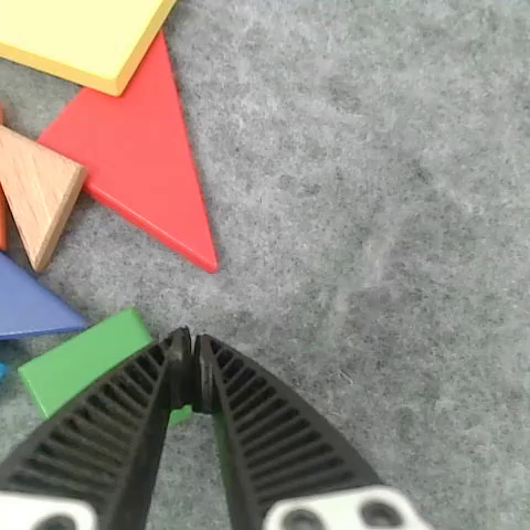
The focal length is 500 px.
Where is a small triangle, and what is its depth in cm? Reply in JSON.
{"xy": [39, 187], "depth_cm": 15.0}
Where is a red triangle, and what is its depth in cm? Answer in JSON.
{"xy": [138, 154], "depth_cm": 15.9}
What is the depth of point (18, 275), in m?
0.143
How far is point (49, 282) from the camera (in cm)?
15.0
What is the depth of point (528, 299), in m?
0.166
